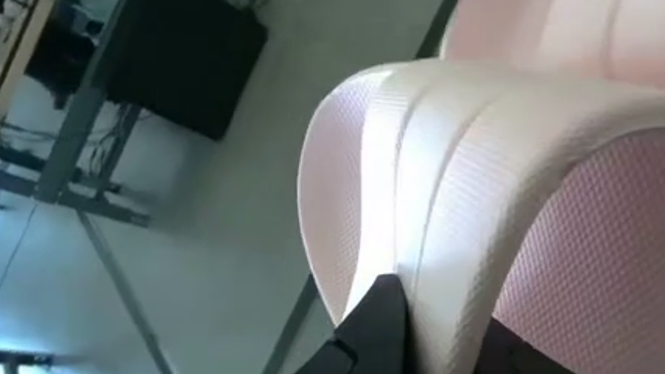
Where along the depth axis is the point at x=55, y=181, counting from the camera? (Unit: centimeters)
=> Approx. 256cm
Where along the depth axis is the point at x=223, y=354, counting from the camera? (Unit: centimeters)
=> Approx. 194cm
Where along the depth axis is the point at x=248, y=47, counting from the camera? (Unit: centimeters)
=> Approx. 243cm
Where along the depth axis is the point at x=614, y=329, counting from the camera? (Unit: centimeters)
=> Approx. 12cm
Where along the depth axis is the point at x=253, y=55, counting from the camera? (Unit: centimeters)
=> Approx. 246cm
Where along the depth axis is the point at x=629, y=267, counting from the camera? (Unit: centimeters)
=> Approx. 12cm
